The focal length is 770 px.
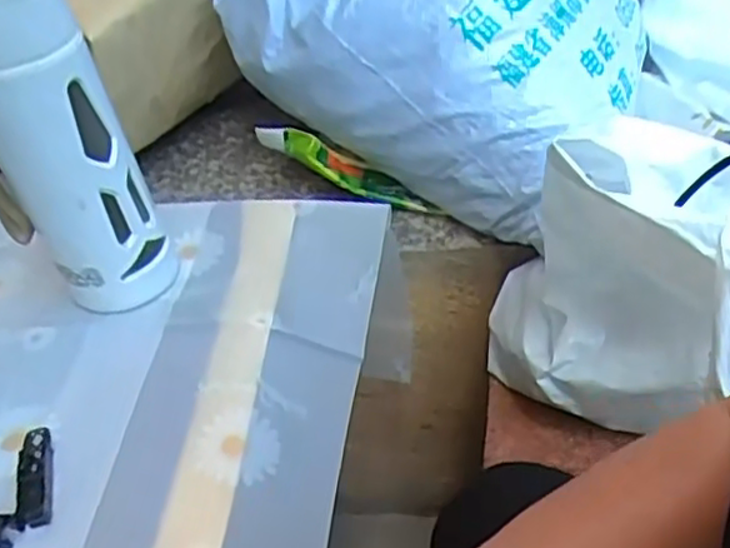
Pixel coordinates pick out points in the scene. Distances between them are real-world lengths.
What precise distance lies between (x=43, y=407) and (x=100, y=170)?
0.469 ft

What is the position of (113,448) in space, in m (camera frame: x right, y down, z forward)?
(-0.138, 0.097, 0.445)

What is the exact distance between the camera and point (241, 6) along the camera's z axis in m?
0.698

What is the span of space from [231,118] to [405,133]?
0.331 metres

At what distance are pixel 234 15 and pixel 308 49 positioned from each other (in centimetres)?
8.9

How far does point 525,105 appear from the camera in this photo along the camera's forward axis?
0.597 m

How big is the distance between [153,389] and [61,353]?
7.3cm

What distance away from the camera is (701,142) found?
0.514 metres

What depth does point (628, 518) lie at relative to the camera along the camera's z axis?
0.994 ft

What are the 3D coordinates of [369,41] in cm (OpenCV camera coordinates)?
(0.6, -18.1, 62.4)

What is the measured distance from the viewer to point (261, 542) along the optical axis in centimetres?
40.7

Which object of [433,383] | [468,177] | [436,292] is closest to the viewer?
[468,177]

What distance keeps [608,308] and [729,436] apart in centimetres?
21.1

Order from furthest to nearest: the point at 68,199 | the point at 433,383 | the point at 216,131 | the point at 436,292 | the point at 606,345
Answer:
the point at 216,131, the point at 433,383, the point at 436,292, the point at 606,345, the point at 68,199

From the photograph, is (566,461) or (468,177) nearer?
(566,461)

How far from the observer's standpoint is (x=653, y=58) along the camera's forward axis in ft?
2.721

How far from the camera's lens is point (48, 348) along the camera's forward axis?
0.515 meters

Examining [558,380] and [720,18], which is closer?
[558,380]

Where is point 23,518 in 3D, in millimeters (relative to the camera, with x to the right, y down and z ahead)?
(-175, 127, 420)

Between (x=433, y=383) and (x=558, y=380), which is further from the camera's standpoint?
(x=433, y=383)

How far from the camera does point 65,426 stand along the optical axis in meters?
0.466

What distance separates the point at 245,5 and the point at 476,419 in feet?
1.547

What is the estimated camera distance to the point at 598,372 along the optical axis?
1.730 feet
